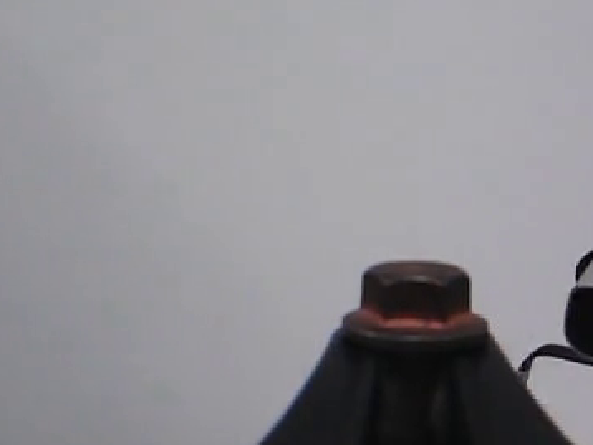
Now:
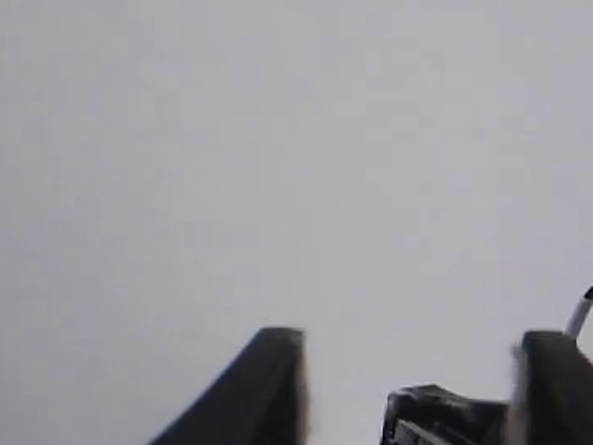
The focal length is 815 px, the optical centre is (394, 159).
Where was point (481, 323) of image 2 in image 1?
hidden
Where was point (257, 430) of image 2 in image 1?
on the gripper
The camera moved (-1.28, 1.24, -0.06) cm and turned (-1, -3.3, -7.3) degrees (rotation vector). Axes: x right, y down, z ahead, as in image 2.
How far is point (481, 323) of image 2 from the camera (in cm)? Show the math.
Same point in image 1: hidden, so can't triangulate
Depth: about 71.6 cm
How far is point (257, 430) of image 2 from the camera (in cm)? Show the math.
Same point in image 1: it moves with the camera, so can't triangulate
Depth: about 9.1 cm
